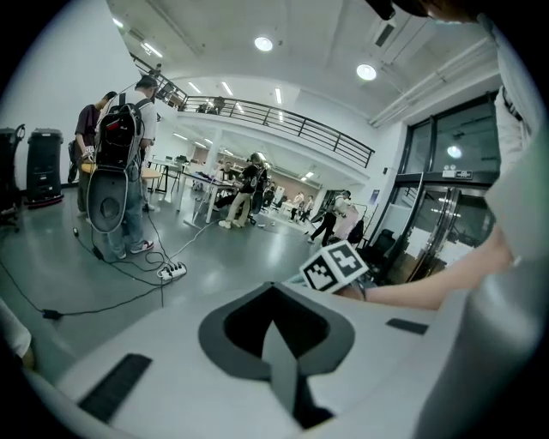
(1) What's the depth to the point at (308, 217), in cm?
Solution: 631.4 cm
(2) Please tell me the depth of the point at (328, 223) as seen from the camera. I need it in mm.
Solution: 3455 mm
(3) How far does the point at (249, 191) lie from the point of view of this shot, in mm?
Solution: 2488 mm
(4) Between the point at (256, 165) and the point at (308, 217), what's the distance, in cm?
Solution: 454.7 cm
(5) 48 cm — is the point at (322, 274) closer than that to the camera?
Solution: Yes
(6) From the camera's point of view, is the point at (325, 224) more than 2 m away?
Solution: Yes
